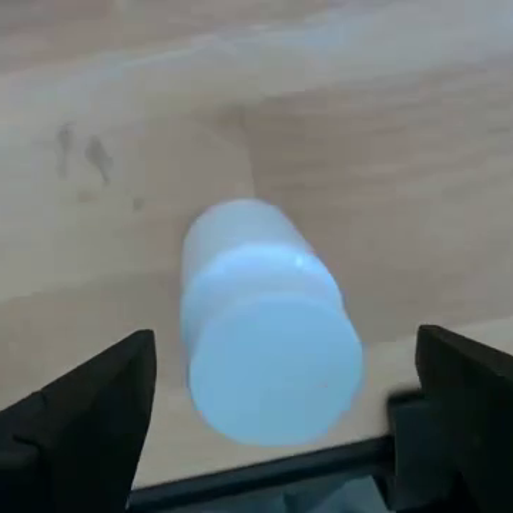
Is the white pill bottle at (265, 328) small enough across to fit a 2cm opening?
no
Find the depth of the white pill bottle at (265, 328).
8.9cm
